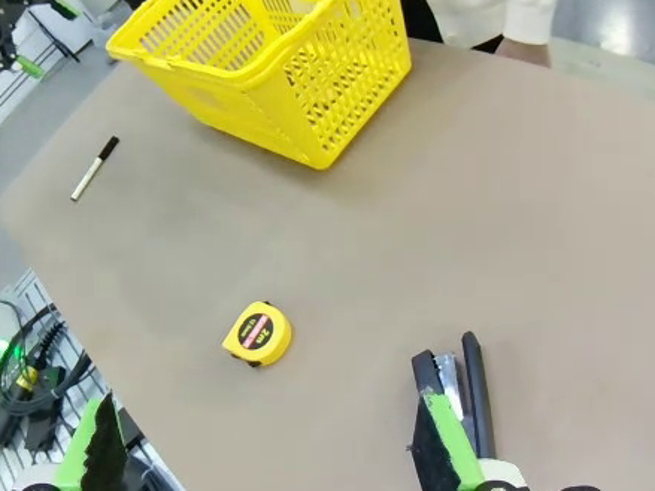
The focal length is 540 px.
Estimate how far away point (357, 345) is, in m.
0.483
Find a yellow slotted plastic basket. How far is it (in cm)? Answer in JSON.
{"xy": [258, 17], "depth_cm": 79.8}
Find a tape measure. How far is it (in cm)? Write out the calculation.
Position in the image: (258, 338)
Edges: (244, 359), (277, 311)
Size in pixels = √((277 - 244)² + (359 - 311)²) = 58 px
Real size ≈ 5.6 cm
Depth = focal length × real size / size in pixels = 540 × 5.6 / 58 = 52.1 cm
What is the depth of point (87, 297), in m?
0.726
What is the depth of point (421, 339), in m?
0.454
